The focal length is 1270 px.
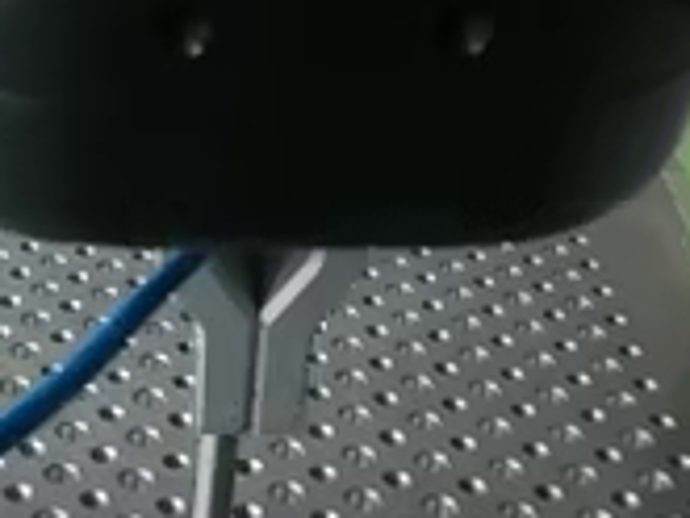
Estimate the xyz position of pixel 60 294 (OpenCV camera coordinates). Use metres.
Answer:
(-0.093, 0.011, 0.412)

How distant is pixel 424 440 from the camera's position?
36.3 cm

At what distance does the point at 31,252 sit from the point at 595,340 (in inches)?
7.54

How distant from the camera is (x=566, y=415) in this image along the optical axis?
38.4 centimetres

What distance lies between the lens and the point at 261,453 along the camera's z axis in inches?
13.62

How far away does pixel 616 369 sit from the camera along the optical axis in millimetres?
412

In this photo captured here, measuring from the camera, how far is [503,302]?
0.443 meters

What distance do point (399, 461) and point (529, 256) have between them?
147 mm

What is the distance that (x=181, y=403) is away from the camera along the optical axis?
0.364 meters

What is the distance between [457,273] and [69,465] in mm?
177

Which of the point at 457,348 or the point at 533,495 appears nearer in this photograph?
the point at 533,495

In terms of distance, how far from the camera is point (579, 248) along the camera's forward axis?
488 mm

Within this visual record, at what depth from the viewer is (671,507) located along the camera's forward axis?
0.350 m

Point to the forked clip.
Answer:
(257, 307)

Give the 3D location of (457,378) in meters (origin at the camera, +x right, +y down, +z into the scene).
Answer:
(0.034, 0.037, 0.396)

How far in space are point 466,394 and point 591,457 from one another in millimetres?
42
